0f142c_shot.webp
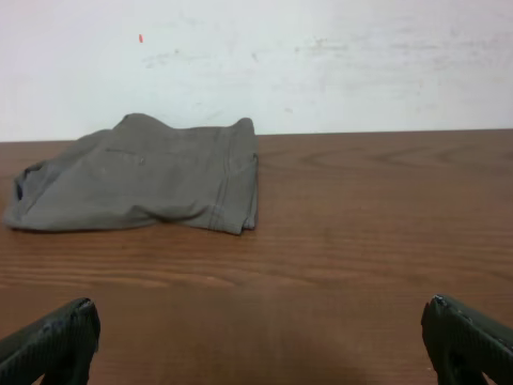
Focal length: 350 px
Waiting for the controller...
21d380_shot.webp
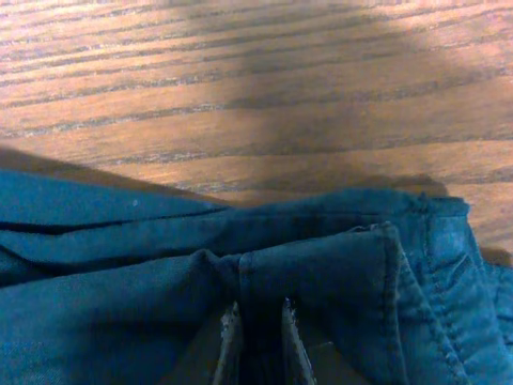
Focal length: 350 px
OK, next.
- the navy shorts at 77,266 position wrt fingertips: 58 mm to the left, 2 mm up, 18 mm forward.
